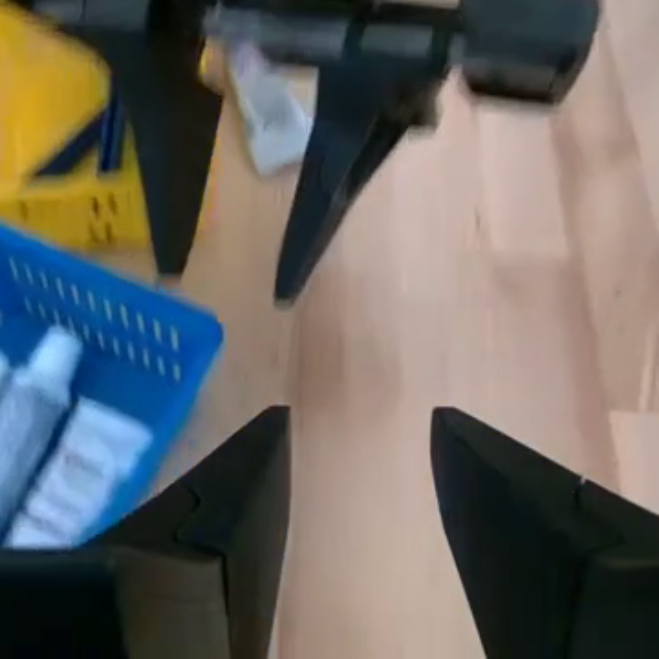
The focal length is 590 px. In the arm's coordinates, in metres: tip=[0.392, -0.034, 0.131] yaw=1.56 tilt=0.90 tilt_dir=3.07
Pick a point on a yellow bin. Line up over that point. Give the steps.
Yellow bin: at (19, 88)
Going straight down, the gripper lands at: (313, 569)
Gap right in the picture ≈ -0.158 m
Gap up in the picture ≈ 0.232 m
Picture right, in the arm's axes = (cos(yaw), sin(yaw)) = (cos(1.56), sin(1.56)) = (0.011, 1.000)
Picture up, in the arm's axes = (-sin(yaw), cos(yaw)) = (-1.000, 0.011)
Move = gap right × picture right + gap up × picture up = -0.158 × (0.011, 1.000) + 0.232 × (-1.000, 0.011) = (-0.234, -0.155) m
Goal = tip + move = (0.392, -0.034) + (-0.234, -0.155) = (0.158, -0.189) m
Distance to move = √((-0.234)² + (-0.155)²) = 0.281 m
Lined up already (within 0.02 m)? 0.281 ≥ 0.02, so no
